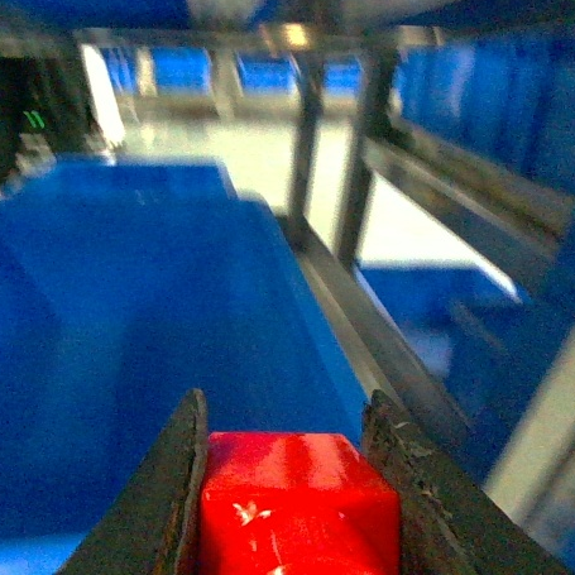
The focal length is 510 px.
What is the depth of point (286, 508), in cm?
7.3
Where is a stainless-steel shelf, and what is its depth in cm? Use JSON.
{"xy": [373, 158], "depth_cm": 90.0}
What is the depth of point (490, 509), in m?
0.068
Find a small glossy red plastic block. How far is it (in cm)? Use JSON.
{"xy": [297, 513], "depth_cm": 7.2}
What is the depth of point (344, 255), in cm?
104.6
